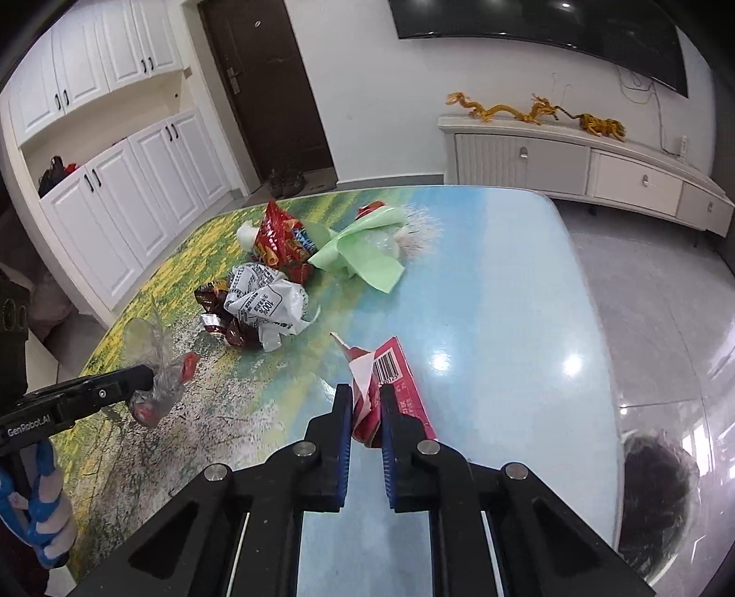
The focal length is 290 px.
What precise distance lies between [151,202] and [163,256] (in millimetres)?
382

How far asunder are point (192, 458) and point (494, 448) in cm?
19.2

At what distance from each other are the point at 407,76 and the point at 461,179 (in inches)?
22.66

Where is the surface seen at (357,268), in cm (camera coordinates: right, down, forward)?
(-0.7, -2.2, 21.2)

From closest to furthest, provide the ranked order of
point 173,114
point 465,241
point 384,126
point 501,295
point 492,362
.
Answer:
point 492,362 < point 501,295 < point 465,241 < point 384,126 < point 173,114

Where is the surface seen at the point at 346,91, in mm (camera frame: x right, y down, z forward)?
(-99, -1030, 1147)

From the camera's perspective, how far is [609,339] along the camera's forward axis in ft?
1.98

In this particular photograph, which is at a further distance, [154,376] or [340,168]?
[340,168]

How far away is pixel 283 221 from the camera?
0.811 ft

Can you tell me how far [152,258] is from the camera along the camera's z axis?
1478mm

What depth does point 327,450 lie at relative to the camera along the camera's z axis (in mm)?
76

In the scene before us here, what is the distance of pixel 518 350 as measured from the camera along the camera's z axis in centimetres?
16.2

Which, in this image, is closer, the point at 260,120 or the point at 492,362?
the point at 492,362

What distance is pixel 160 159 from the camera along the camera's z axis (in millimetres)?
1410

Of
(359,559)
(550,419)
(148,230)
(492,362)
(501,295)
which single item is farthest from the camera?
(148,230)

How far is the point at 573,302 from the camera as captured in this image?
0.18 meters

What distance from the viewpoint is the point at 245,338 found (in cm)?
20.9

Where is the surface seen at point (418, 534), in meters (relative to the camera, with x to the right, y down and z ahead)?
(0.025, 0.110, 0.100)

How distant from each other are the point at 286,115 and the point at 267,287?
87.81 inches

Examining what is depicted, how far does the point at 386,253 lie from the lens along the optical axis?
0.760ft

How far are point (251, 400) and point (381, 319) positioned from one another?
10.8 cm

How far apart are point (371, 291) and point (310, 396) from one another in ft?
0.32

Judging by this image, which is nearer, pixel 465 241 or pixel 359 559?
pixel 359 559
